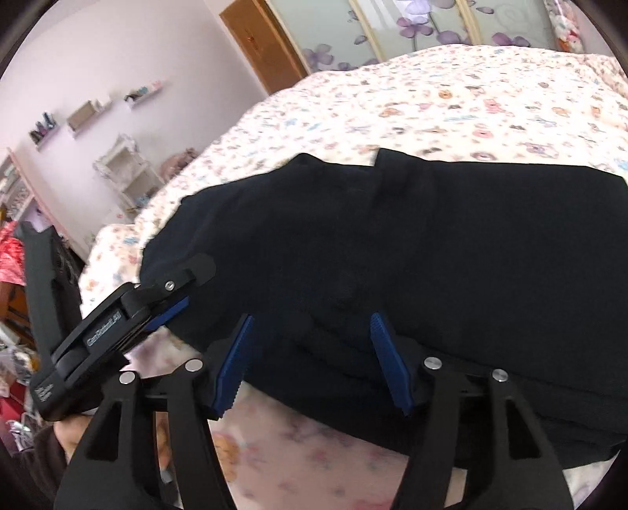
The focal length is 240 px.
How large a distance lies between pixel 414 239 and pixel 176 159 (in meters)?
2.34

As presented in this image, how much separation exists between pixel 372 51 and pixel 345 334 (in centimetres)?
223.6

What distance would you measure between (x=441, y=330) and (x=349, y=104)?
541mm

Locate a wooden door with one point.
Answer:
[263, 47]

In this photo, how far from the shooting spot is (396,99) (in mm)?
377

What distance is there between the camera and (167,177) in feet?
5.87

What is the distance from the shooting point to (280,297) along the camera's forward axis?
0.18 meters

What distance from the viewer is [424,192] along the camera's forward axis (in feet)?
0.48

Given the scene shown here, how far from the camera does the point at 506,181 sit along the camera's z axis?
0.12 m

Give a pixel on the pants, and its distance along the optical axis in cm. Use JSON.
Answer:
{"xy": [451, 243], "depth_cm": 13.9}

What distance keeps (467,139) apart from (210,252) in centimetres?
33.0

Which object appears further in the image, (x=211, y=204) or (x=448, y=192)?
(x=211, y=204)

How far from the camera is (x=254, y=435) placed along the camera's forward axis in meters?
0.11

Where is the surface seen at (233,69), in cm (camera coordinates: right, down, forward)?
(-105.1, -243.0, 234.0)

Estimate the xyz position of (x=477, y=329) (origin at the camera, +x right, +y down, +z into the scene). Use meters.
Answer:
(0.087, 0.039, 0.103)

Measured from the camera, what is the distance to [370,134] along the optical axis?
325mm

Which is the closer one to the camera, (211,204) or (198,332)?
(198,332)

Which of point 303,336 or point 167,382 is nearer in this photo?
point 167,382

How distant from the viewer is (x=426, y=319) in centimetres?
12.2
